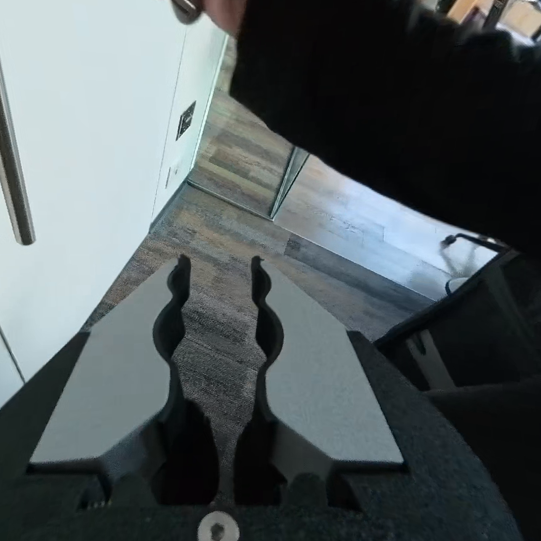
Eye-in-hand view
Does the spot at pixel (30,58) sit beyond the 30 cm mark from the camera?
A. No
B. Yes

B

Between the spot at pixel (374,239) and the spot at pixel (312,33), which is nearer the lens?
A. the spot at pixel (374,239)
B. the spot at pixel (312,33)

B

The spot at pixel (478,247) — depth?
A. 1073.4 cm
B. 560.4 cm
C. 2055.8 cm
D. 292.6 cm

D

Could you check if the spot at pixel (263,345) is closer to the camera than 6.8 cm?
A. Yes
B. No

B

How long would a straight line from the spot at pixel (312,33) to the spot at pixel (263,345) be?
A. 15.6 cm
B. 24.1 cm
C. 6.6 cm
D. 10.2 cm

B

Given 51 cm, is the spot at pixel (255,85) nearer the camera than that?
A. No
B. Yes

B

